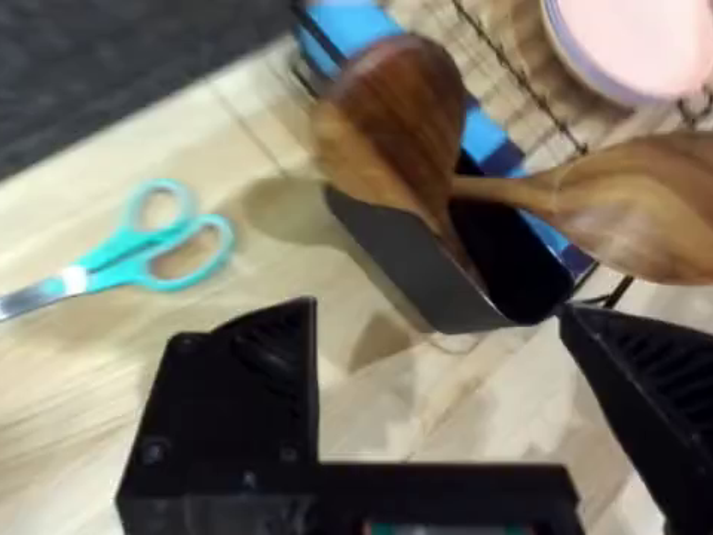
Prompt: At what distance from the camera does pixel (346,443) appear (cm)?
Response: roughly 38.3 cm

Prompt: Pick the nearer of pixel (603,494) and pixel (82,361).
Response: pixel (82,361)

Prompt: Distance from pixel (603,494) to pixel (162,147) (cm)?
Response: roughly 43.3 cm

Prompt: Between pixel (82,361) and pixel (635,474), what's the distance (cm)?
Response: roughly 43.2 cm

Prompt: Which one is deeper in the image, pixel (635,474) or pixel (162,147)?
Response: pixel (635,474)

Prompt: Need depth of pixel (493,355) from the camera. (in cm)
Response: roughly 43.8 cm

